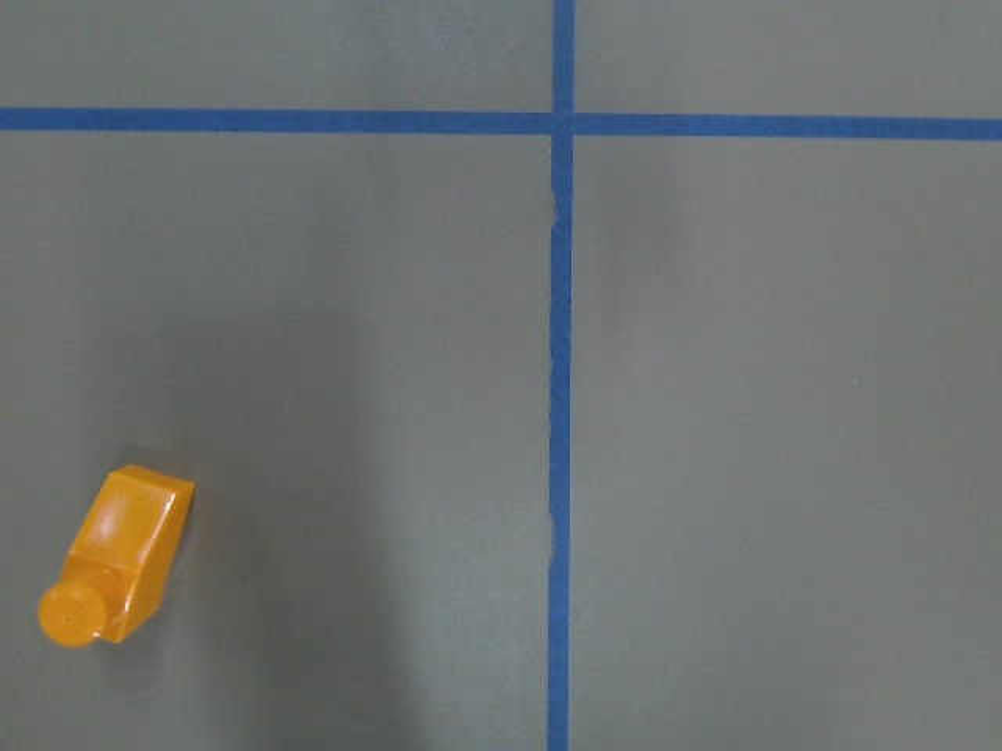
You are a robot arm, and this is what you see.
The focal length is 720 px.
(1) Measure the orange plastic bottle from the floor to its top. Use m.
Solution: 0.054 m
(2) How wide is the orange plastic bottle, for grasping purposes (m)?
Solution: 0.045 m
